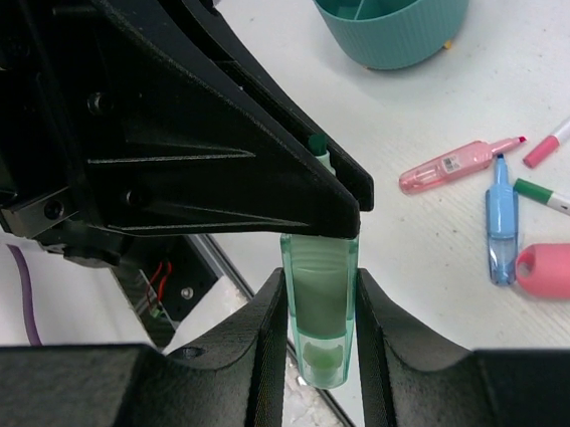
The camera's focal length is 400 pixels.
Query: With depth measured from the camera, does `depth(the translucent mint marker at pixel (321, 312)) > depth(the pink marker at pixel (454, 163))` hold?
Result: no
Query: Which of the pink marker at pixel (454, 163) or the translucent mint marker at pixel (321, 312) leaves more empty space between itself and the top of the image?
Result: the translucent mint marker
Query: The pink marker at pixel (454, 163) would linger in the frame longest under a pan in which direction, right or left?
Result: right
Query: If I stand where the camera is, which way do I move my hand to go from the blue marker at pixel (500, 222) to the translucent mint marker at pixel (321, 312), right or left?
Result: left
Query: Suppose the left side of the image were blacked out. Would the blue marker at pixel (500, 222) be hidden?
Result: no
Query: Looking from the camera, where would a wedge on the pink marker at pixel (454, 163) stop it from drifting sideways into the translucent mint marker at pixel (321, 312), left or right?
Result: left
